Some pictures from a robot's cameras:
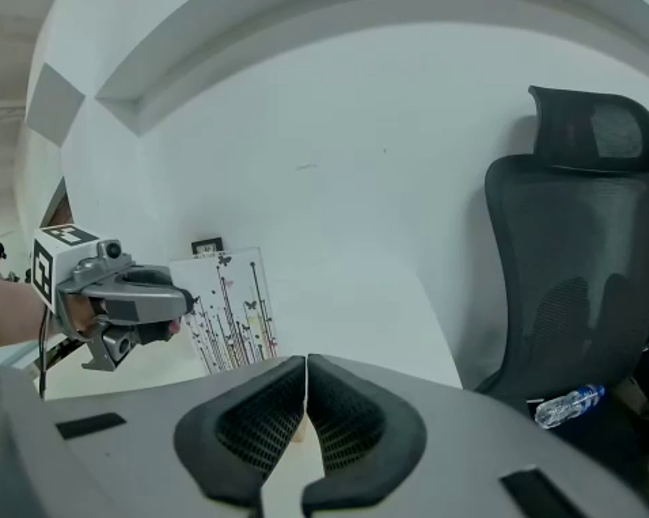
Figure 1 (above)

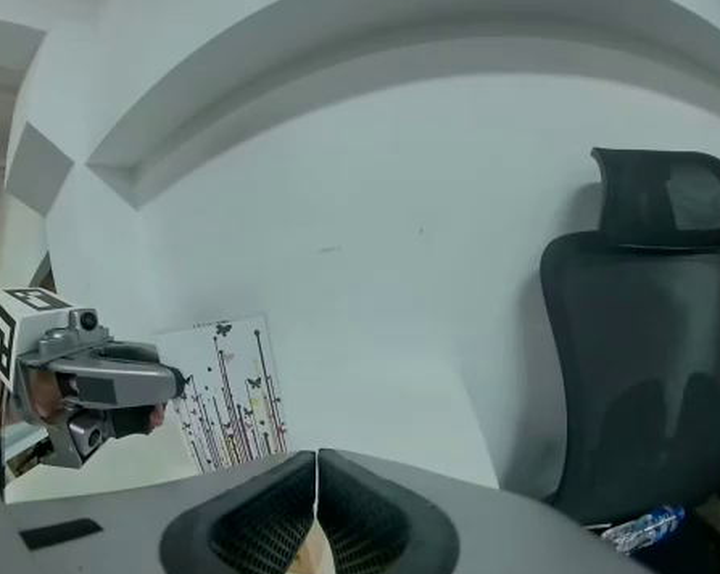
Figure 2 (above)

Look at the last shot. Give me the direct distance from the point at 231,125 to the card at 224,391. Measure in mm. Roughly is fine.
608
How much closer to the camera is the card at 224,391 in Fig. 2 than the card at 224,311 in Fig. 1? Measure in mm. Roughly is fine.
21
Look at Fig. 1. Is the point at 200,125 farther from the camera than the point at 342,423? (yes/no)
yes
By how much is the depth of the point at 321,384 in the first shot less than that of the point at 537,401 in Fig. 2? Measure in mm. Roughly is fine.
326
